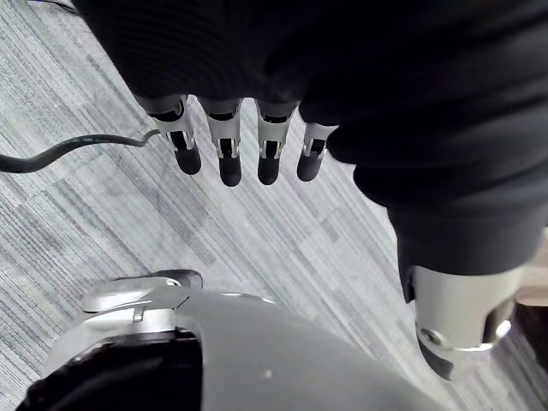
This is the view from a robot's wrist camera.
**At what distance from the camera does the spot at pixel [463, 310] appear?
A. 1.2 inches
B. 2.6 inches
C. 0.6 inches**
B

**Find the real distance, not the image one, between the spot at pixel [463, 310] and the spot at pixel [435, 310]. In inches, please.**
0.3 inches.

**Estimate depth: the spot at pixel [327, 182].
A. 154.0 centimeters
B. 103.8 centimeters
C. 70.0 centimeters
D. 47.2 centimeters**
C

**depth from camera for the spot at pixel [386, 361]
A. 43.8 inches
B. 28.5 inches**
B

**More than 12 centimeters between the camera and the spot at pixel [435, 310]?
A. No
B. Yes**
A

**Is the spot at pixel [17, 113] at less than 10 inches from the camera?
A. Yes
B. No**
B

